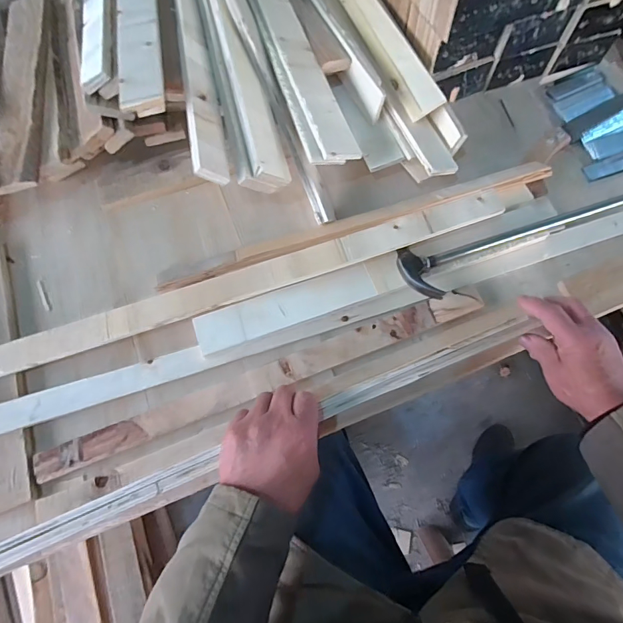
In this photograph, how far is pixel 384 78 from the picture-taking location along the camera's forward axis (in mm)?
602

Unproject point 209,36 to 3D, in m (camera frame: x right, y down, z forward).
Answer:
(-0.145, -0.395, 0.580)

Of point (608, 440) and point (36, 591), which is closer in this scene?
point (608, 440)

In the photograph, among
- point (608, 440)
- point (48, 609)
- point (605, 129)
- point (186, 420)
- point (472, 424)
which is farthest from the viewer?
point (472, 424)

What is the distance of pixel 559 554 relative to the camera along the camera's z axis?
1.505 feet

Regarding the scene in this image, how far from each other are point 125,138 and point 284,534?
0.556m

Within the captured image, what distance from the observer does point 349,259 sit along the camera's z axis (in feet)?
1.647

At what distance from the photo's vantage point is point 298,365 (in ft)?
1.624

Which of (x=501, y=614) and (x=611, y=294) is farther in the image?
(x=611, y=294)

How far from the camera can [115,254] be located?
1.898 feet

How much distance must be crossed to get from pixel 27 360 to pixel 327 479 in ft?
1.304

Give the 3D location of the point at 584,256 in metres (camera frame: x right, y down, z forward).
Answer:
(0.383, -0.078, 0.542)

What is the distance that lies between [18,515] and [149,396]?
0.170 m

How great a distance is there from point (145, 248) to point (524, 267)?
0.534 meters

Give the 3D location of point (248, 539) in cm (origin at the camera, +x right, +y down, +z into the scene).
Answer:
(-5.2, 19.2, 34.2)

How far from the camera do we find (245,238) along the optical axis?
576 millimetres

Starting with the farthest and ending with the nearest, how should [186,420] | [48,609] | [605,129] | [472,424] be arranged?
[472,424], [48,609], [605,129], [186,420]

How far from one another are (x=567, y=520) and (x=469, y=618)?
0.779 feet

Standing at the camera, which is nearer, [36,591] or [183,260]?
[183,260]

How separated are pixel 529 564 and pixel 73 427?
55.8cm

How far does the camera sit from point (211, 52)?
57.2 centimetres

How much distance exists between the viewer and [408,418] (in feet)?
3.358

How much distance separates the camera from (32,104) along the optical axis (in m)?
0.589
